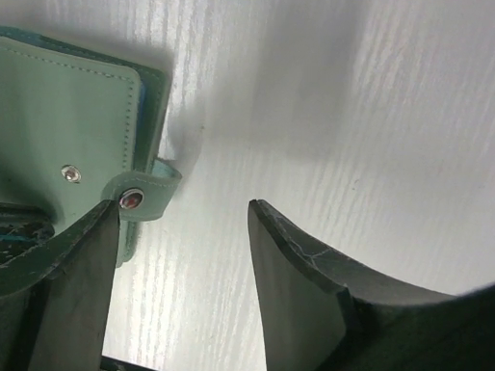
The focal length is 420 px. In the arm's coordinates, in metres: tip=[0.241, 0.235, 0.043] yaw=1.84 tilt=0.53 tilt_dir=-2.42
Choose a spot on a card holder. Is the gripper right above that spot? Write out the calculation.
Card holder: at (73, 101)
Spot straight below the gripper: (205, 164)
Offset right in the picture ≈ -0.047 m
Offset up in the picture ≈ 0.032 m
Picture right, in the arm's axes = (cos(yaw), sin(yaw)) = (cos(1.84), sin(1.84)) = (-0.266, 0.964)
Picture up, in the arm's axes = (-sin(yaw), cos(yaw)) = (-0.964, -0.266)
Move = offset right · picture right + offset up · picture up = -0.047 · (-0.266, 0.964) + 0.032 · (-0.964, -0.266) = (-0.018, -0.054) m
Target = tip + move = (0.241, 0.235) + (-0.018, -0.054) = (0.223, 0.181) m
Length of the move = √((-0.018)² + (-0.054)²) = 0.057 m
Lined up (within 0.02 m)? 0.057 ≥ 0.02, so no
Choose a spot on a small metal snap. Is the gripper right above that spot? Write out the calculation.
Small metal snap: at (130, 199)
Spot straight below the gripper: (205, 164)
Offset right in the picture ≈ -0.022 m
Offset up in the picture ≈ -0.002 m
Picture right, in the arm's axes = (cos(yaw), sin(yaw)) = (cos(1.84), sin(1.84)) = (-0.266, 0.964)
Picture up, in the arm's axes = (-sin(yaw), cos(yaw)) = (-0.964, -0.266)
Move = offset right · picture right + offset up · picture up = -0.022 · (-0.266, 0.964) + (-0.002) · (-0.964, -0.266) = (0.008, -0.021) m
Target = tip + move = (0.241, 0.235) + (0.008, -0.021) = (0.249, 0.214) m
Length of the move = √(0.008² + (-0.021)²) = 0.022 m
Lined up (within 0.02 m)? 0.022 ≥ 0.02, so no
